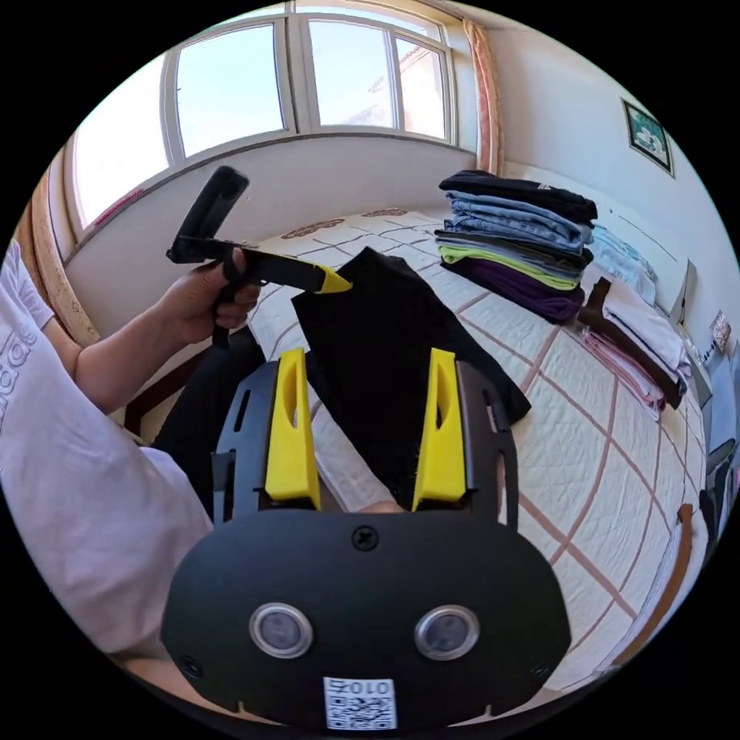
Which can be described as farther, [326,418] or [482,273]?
[482,273]

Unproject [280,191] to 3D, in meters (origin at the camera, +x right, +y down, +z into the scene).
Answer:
(-0.441, -0.906, 0.767)

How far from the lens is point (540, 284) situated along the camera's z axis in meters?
0.349

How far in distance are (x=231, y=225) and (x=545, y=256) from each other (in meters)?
1.187

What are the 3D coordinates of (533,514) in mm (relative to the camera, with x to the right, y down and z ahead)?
(173, 145, 163)

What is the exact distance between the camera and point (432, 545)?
43 millimetres

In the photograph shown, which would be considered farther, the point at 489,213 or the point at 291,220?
the point at 291,220

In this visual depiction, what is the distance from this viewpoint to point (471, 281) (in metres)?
0.460

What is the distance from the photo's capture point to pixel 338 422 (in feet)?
0.893

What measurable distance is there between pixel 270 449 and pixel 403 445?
18.5cm

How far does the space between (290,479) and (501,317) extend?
1.469ft

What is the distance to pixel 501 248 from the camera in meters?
0.379

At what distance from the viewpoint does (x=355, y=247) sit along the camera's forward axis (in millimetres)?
634

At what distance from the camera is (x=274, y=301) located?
1.522ft

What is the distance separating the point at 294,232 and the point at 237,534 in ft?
3.677

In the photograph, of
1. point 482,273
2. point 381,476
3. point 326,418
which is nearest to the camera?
point 381,476

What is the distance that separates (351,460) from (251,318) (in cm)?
44.6

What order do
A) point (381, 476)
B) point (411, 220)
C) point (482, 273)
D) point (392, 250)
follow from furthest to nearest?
1. point (411, 220)
2. point (392, 250)
3. point (482, 273)
4. point (381, 476)

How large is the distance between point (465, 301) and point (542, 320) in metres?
0.178

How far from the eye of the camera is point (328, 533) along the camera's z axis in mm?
45

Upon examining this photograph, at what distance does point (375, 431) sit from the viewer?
24.8cm

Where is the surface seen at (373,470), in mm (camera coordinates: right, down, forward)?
(3, 107, 235)

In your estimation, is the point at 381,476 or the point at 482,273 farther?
the point at 482,273
